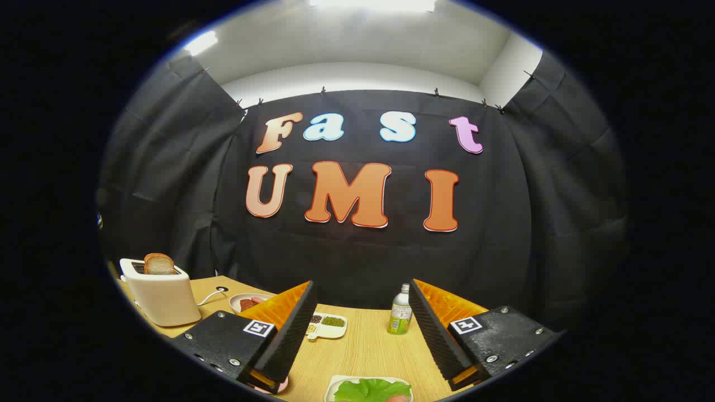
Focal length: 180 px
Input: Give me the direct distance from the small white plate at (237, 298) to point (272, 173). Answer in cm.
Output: Straight line: 75.2 cm.
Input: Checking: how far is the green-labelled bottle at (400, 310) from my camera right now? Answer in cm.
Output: 40.1 cm.
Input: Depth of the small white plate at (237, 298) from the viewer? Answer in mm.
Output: It's about 458 mm away.
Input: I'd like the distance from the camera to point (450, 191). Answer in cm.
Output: 80.4 cm from the camera.
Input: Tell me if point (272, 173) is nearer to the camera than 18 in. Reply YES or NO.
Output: NO.
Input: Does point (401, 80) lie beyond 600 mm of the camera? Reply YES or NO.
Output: YES.
